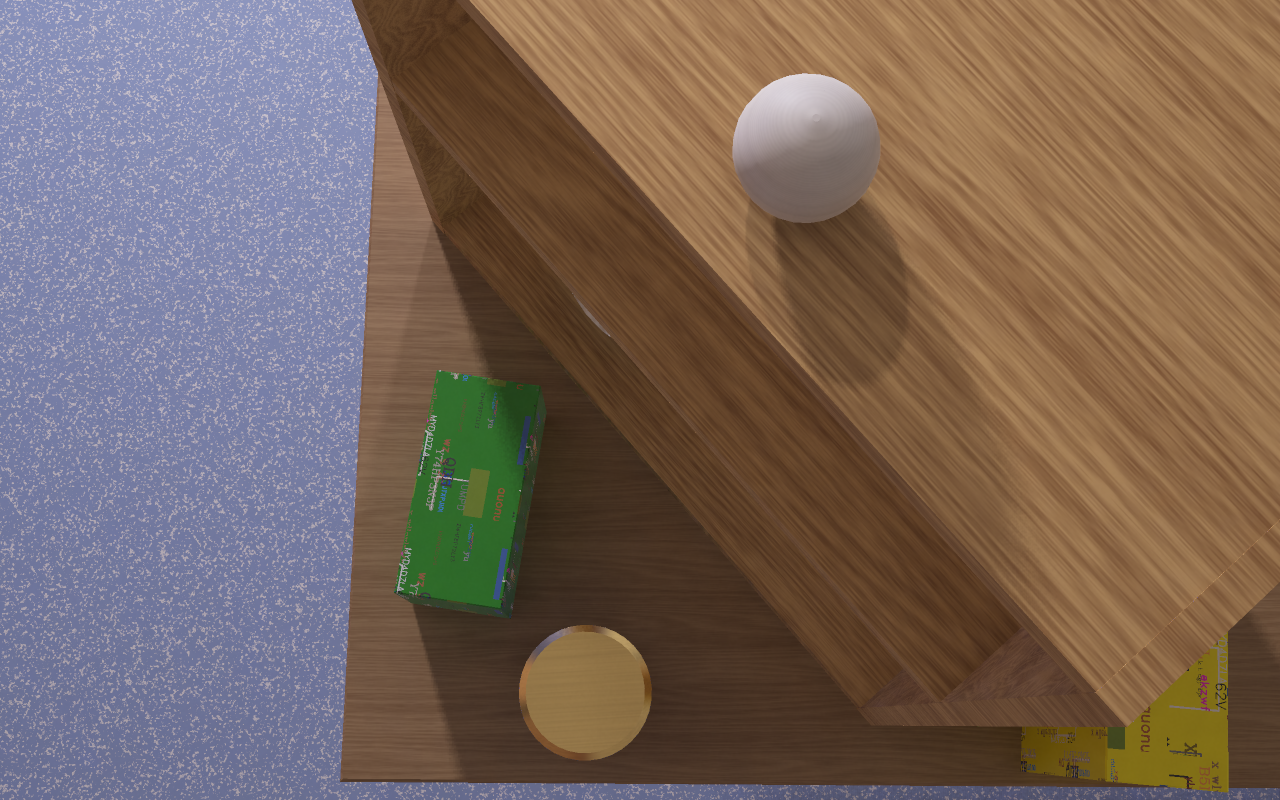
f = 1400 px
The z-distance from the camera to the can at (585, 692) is 77.6 centimetres.
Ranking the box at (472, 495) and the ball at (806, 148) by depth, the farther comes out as the box.
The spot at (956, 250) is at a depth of 47.5 centimetres.
